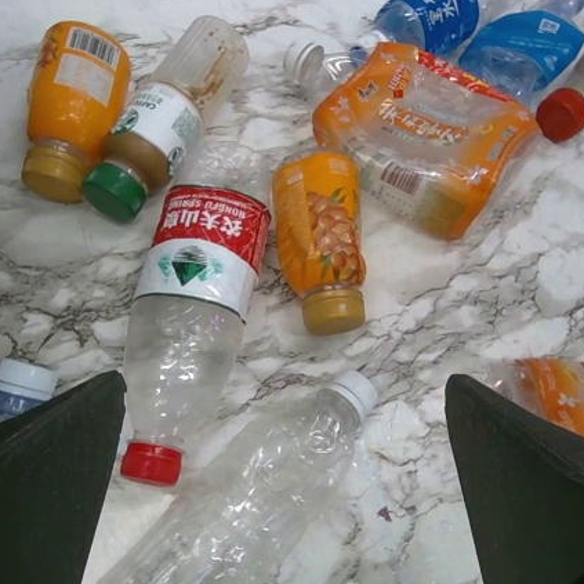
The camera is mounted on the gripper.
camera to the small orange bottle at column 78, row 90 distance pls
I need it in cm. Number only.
35.9
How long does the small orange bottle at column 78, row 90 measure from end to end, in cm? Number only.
12.4
